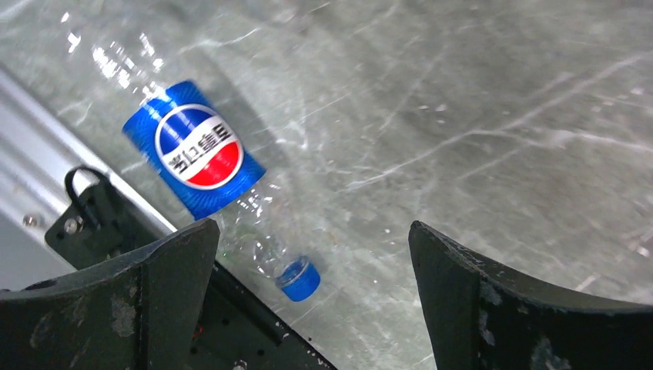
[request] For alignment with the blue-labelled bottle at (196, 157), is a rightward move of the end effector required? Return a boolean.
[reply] False
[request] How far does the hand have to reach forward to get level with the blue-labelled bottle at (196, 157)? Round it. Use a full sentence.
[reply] The gripper's remaining advance to be level with the blue-labelled bottle at (196, 157) is 6 cm.
